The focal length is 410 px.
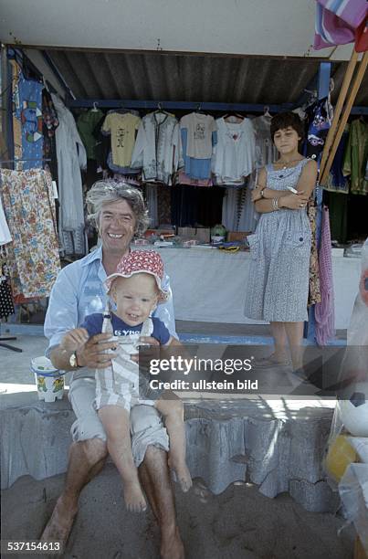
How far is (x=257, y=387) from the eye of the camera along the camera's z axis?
7.93ft

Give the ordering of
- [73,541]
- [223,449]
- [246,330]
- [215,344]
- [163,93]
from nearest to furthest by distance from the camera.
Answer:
[73,541], [223,449], [215,344], [246,330], [163,93]

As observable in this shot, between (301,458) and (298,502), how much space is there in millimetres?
240

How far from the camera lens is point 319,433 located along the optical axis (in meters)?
2.03

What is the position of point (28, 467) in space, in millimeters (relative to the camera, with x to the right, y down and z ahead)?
(-797, 964, 2102)

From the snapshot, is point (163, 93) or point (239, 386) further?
point (163, 93)

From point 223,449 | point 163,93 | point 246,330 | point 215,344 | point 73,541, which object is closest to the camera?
point 73,541

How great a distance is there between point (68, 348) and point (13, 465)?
3.37ft

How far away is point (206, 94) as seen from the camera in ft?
16.5

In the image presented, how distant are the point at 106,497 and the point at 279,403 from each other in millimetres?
1013

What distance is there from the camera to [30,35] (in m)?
3.27

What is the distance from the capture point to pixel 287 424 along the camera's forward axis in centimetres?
204

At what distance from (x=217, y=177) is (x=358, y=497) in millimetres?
4168

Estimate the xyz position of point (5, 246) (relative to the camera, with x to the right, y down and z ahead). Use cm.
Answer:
(-153, -28, 349)

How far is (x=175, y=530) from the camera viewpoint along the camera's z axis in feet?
4.98

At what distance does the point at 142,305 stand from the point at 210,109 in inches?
178

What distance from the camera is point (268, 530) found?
188 cm

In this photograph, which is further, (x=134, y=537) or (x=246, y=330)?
(x=246, y=330)

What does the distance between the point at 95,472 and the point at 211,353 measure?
105cm

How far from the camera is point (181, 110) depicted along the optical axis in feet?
18.0

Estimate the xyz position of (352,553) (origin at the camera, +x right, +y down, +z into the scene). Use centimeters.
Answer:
(71, 115, 173)

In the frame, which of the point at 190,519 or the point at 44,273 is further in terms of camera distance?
the point at 44,273

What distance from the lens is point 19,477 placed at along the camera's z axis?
211 cm
